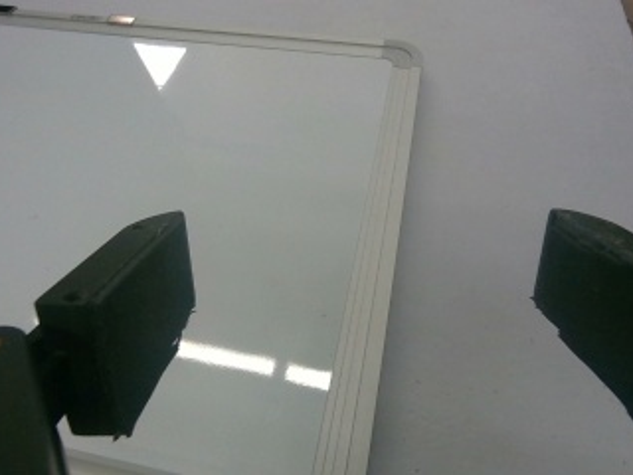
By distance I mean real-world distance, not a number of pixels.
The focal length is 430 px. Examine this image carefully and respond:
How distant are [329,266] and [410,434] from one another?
72 mm

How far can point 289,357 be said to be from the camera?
0.531 feet

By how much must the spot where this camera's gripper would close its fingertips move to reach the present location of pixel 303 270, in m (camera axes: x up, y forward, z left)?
(-0.007, 0.071, 0.019)

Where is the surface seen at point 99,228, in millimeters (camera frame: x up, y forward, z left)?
(4, 199, 98)

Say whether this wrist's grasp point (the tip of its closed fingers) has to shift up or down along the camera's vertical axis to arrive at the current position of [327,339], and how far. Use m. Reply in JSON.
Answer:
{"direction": "down", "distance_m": 0.033}

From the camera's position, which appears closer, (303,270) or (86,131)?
(303,270)

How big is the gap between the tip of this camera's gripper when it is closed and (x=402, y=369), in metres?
0.069

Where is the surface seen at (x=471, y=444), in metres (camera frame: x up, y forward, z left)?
(-0.071, 0.146, -0.054)

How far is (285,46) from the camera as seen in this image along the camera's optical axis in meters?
0.270

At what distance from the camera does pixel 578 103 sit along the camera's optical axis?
0.239 m

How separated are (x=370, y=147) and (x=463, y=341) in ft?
0.350

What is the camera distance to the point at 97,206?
0.680 feet

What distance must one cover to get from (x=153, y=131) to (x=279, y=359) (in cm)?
14.6

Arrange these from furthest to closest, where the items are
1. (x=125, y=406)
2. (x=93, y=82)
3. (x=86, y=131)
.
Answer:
(x=93, y=82), (x=86, y=131), (x=125, y=406)

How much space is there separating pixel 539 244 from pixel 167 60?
23.7cm

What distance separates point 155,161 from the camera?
0.729ft

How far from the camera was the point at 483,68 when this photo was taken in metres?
0.260

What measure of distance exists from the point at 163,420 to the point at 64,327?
4.01 inches

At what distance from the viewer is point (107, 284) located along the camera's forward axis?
6.8cm

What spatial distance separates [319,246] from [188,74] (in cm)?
14.8

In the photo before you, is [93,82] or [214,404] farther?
[93,82]

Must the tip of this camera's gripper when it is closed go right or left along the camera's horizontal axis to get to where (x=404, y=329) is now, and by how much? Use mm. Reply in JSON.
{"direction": "right", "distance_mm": 22}

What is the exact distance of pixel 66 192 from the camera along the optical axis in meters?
0.213

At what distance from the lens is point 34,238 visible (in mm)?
199

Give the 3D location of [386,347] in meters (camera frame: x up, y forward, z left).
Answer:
(-0.043, 0.167, -0.028)

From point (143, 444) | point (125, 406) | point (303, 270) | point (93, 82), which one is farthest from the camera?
point (93, 82)

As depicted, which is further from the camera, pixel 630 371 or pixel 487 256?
pixel 487 256
